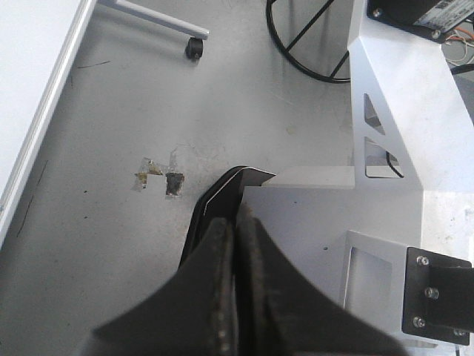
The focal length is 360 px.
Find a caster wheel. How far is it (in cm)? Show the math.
Location: (195, 46)
Edge pixels: (194, 38), (194, 58)
Span in pixels = 58 - 38 = 20 px
Actual span ≈ 6.1 cm
Distance from the camera = focal length * actual span / span in pixels = 360 * 6.1 / 20 = 109.8 cm
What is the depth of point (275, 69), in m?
1.205
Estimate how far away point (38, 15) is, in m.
0.339
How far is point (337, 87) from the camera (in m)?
1.251
